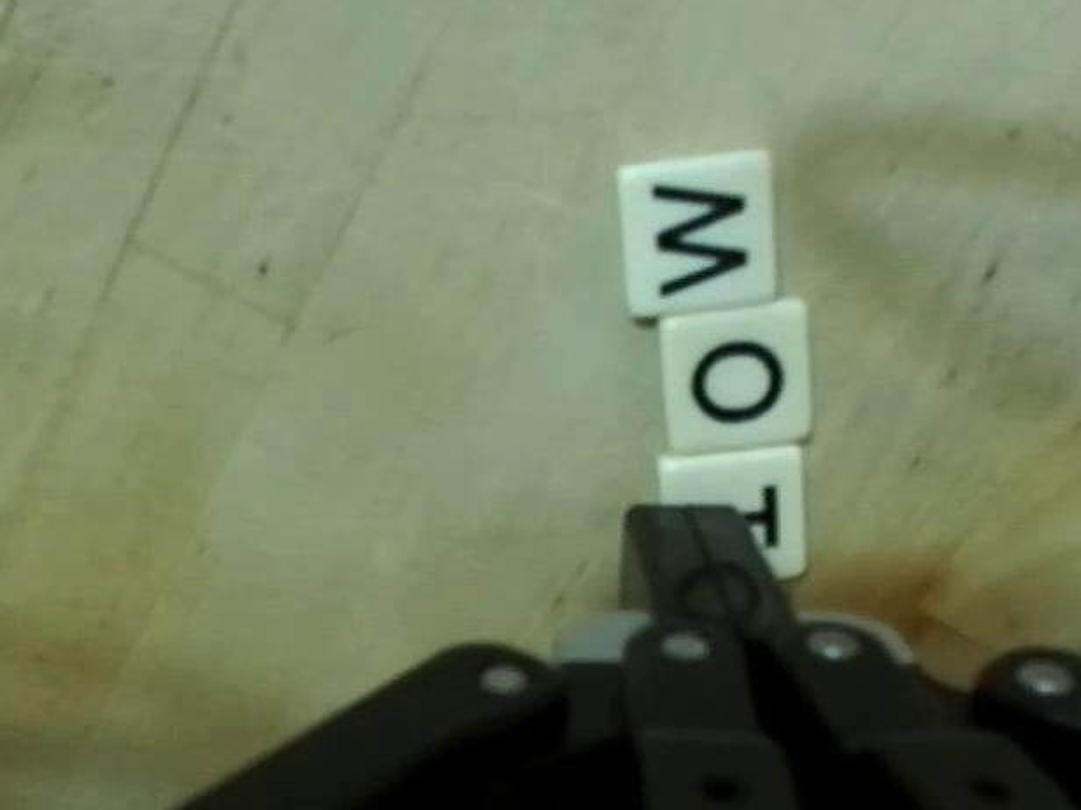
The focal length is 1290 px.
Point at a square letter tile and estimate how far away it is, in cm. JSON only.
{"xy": [695, 198], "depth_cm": 15.9}
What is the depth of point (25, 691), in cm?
18.3
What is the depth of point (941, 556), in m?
0.176
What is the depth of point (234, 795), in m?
0.104
